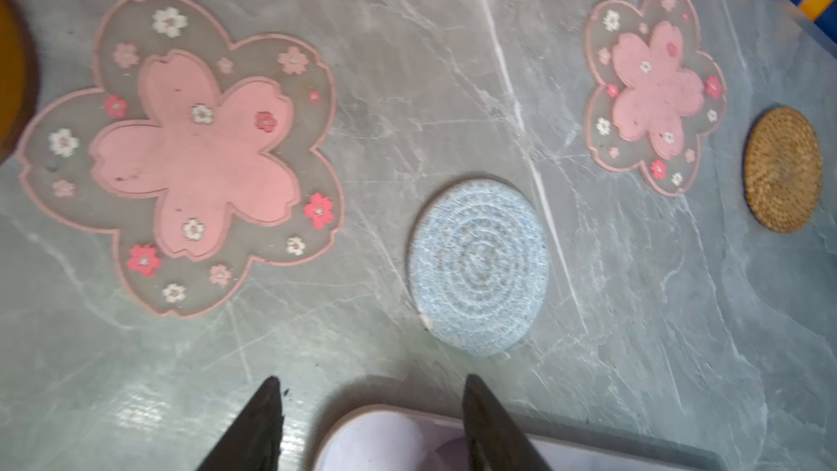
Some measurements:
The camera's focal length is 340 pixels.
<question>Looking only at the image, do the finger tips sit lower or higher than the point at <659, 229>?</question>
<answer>Lower</answer>
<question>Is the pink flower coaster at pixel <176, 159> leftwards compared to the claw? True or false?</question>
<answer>True</answer>
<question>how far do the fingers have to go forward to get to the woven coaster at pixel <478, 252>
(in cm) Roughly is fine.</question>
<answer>13 centimetres</answer>
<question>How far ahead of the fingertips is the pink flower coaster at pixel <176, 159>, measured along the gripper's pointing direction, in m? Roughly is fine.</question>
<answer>0.11 metres</answer>
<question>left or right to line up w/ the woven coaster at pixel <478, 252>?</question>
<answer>Right</answer>
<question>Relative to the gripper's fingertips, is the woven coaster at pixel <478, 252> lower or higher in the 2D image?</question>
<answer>Higher</answer>
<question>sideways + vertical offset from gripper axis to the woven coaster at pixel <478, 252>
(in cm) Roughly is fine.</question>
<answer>7 centimetres right and 4 centimetres down</answer>
